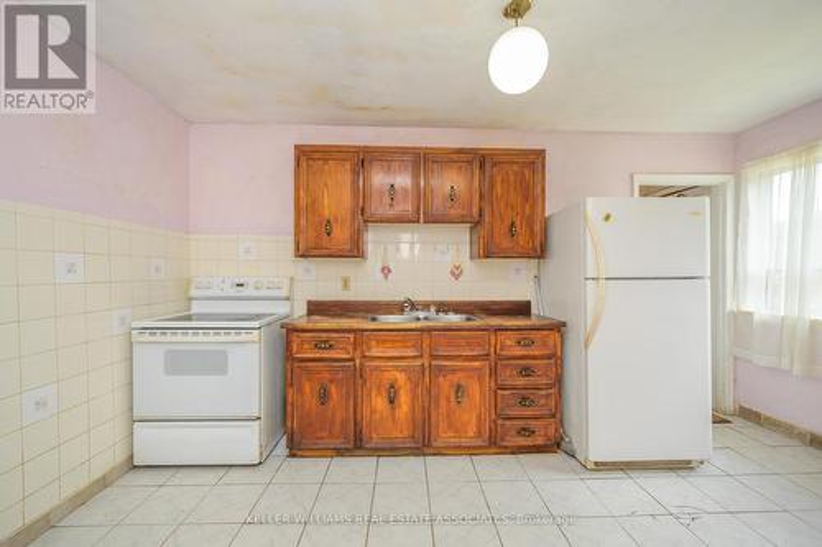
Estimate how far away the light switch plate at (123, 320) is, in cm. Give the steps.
Edges: (121, 308), (121, 333)
Real size ≈ 14.8 cm
Size in pixels = 333 - 308 = 25 px
Focal length ≈ 380 px
Distance = focal length * real size / size in pixels = 380 * 14.8 / 25 = 225.0 cm
